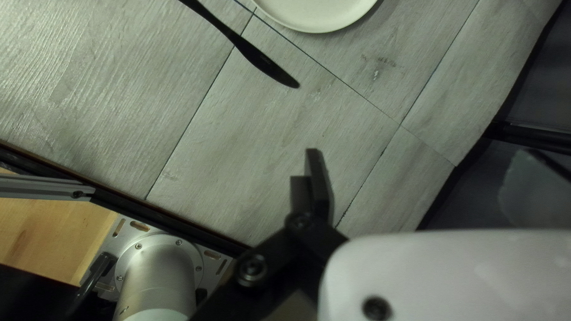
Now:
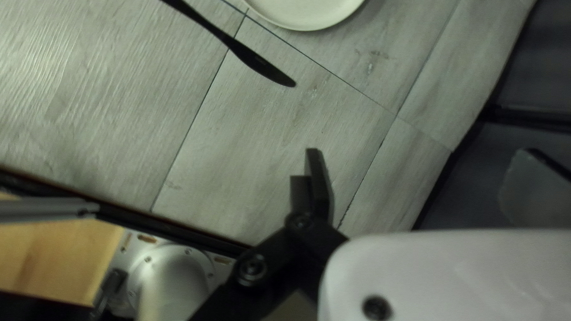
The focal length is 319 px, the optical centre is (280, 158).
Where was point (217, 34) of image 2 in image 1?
[224, 30]
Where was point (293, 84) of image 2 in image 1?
[297, 85]
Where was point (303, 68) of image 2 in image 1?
[307, 70]
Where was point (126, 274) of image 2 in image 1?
[115, 258]
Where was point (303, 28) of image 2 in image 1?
[310, 31]
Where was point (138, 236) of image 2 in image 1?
[131, 223]
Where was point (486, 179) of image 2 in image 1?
[489, 197]
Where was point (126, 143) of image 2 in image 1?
[127, 130]
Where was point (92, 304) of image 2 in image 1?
[78, 284]
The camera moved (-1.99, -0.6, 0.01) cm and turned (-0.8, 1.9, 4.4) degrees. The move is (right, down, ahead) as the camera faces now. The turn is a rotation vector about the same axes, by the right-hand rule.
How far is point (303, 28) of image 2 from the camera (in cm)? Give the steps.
Match in image 1: (310, 31)
Lens distortion: small
Corrected for the turn = (310, 31) rotated by (0.8, -1.9, -4.4) degrees = (289, 25)
Disparity in x = 289 - 303 = -14 px
Pixels from centre = 289 - 280 = 9 px
Depth = (focal length * move right - pixels from centre * move ahead) / disparity = (319 * (-1.99) - 9 * 0.01) / (-14) = (-634.81 - 0.09) / (-14) = -634.9 / (-14) = 45.4 cm
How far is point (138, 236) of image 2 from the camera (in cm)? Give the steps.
Match in image 1: (131, 223)
Lens distortion: small
Corrected for the turn = (131, 223) rotated by (0.8, -1.9, -4.4) degrees = (124, 231)
Disparity in x = 124 - 138 = -14 px
Pixels from centre = 124 - 280 = -156 px
Depth = (focal length * move right - pixels from centre * move ahead) / disparity = (319 * (-1.99) - (-156) * 0.01) / (-14) = (-634.81 - (-1.56)) / (-14) = -633.25 / (-14) = 45.2 cm
